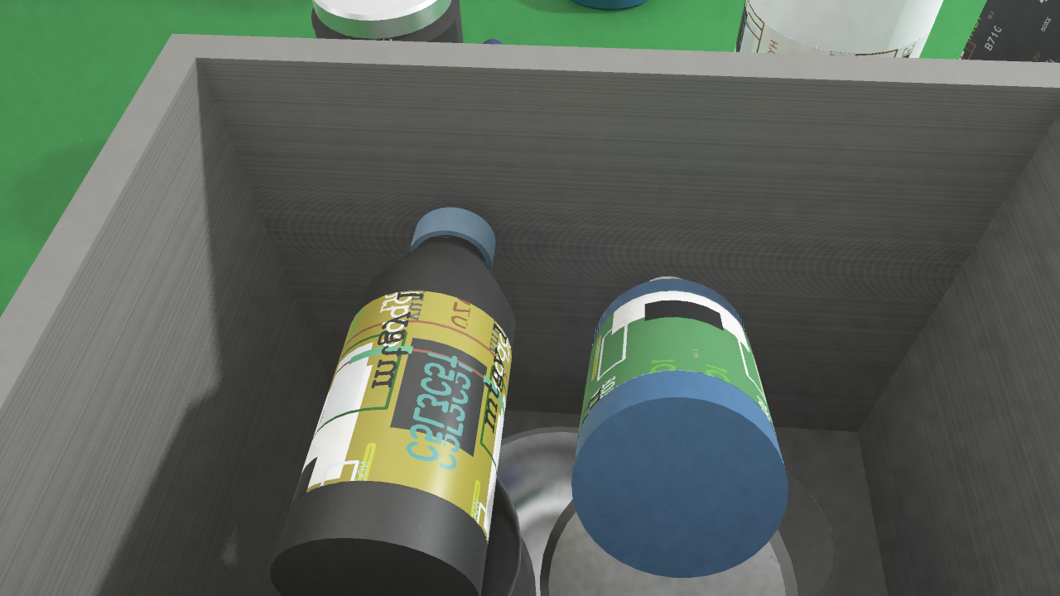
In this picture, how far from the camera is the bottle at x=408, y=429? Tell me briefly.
Looks like 20.2 centimeters.

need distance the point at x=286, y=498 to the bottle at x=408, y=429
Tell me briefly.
Estimated: 19.0 centimeters.

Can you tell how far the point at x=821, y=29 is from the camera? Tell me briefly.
Its depth is about 35.7 centimeters.

